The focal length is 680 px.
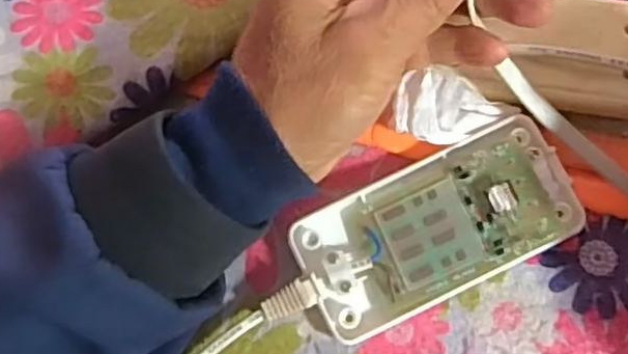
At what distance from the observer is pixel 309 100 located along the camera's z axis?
23.5cm

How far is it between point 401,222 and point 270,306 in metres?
0.069

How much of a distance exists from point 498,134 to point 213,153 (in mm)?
142

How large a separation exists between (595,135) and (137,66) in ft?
0.703

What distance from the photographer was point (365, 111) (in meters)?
0.242

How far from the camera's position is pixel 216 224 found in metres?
0.248

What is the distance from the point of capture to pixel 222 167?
240 millimetres

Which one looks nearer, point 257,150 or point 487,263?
point 257,150

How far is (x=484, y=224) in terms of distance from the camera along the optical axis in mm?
299

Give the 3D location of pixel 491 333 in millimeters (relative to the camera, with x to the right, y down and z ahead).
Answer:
(80, 70, 304)

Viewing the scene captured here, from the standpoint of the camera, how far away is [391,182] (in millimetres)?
317

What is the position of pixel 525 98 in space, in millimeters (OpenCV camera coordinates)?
(92, -34, 294)

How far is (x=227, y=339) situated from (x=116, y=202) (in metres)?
0.090

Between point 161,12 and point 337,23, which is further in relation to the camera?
point 161,12

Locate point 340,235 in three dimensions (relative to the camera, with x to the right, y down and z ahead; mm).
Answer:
(12, 27, 314)

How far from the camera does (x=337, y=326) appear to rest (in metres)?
0.302

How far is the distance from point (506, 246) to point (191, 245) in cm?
13.7

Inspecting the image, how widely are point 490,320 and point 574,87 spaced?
113mm

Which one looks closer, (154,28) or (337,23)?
(337,23)

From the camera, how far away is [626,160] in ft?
1.022

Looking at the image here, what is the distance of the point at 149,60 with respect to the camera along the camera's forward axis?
0.310m
